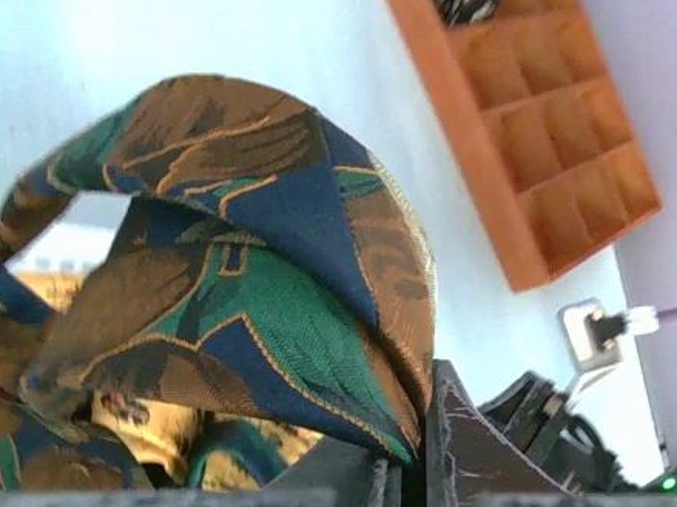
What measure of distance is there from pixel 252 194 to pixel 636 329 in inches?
12.76

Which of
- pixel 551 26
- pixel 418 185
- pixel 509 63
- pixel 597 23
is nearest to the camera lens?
pixel 418 185

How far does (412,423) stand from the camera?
0.313 feet

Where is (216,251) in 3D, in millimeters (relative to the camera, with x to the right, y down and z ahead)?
(-19, 0, 110)

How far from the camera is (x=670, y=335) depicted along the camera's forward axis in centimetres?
79.4

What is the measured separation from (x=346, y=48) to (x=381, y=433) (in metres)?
0.562

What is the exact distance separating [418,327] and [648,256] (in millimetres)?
810

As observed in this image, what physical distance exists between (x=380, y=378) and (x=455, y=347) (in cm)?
51.4

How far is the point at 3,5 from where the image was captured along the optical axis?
1.502 ft

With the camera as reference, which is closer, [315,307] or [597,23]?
[315,307]

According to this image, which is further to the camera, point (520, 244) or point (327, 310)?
point (520, 244)

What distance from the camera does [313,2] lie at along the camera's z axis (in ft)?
1.987

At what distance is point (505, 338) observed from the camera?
0.635 metres

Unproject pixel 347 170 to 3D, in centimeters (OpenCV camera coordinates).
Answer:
(0.2, -1.3, 11.0)

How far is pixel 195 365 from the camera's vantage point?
9.9 centimetres

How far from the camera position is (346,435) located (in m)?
0.090

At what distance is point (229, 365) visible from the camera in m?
0.097

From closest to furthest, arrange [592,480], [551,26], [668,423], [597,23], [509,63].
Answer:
[592,480], [509,63], [551,26], [668,423], [597,23]

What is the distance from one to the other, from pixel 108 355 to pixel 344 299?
1.52 inches

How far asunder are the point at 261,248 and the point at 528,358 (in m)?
0.585

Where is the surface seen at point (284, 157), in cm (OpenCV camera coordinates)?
(-0.8, -1.5, 10.9)

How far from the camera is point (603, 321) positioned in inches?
14.95

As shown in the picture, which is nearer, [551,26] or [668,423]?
[551,26]
